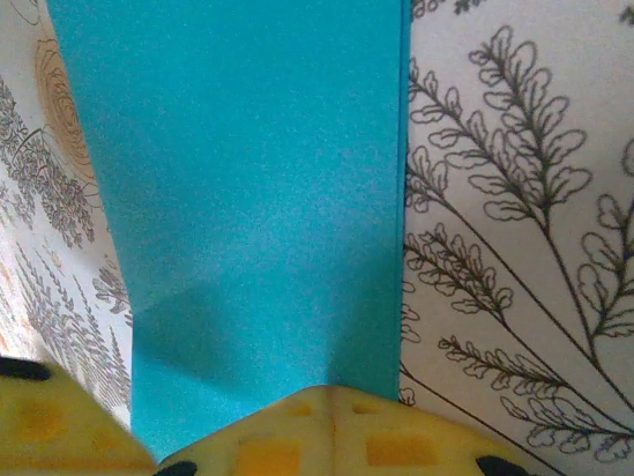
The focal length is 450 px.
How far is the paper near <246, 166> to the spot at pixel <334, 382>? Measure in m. About 0.046 m apart.
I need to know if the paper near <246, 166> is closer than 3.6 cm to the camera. Nope.
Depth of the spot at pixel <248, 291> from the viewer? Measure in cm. Depth: 10.0 cm.
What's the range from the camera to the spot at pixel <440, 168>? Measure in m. I'd estimate 0.057 m.
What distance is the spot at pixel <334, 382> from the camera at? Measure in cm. It's about 9.0 cm away.
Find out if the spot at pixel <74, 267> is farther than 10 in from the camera Nope.
